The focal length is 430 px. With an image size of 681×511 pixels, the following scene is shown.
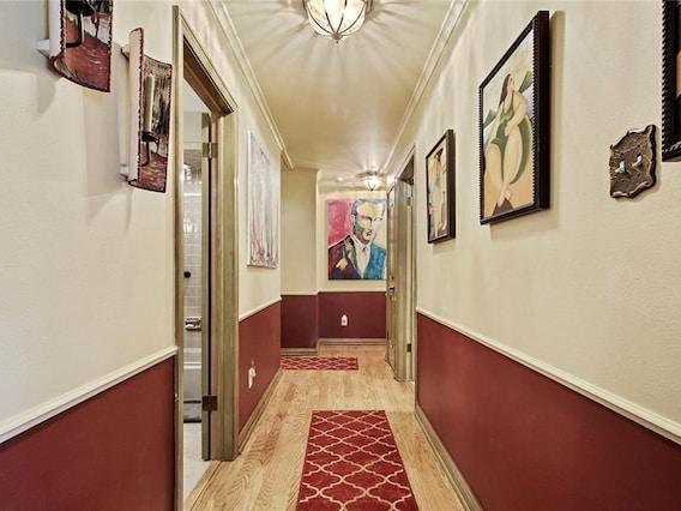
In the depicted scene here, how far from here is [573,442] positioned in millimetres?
1143

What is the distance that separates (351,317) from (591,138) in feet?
18.4

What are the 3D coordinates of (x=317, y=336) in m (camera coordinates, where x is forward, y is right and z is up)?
(5.81, -0.31, -1.10)

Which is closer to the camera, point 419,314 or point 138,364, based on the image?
point 138,364

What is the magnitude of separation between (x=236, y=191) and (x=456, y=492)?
2105 millimetres

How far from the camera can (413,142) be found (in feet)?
12.0

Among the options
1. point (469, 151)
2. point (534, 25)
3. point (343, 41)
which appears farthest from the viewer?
point (343, 41)

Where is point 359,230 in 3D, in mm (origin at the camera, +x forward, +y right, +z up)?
(6571, 289, 378)

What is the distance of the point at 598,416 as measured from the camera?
1028mm

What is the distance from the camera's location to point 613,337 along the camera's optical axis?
3.22 ft

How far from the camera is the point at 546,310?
4.29 feet

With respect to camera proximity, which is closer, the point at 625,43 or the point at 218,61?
the point at 625,43

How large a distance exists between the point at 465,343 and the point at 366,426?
4.61ft

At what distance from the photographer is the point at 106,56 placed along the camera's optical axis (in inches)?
42.8

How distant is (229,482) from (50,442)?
63.2 inches

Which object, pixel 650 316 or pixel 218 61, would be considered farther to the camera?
pixel 218 61

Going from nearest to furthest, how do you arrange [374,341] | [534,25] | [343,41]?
[534,25], [343,41], [374,341]

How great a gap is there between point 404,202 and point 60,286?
384cm

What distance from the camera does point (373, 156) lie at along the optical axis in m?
5.08

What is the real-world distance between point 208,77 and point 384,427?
8.43 feet

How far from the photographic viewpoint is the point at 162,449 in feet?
5.17

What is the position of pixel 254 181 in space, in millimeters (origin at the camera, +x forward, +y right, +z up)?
(3197, -638, 550)

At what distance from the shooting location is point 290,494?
220 centimetres
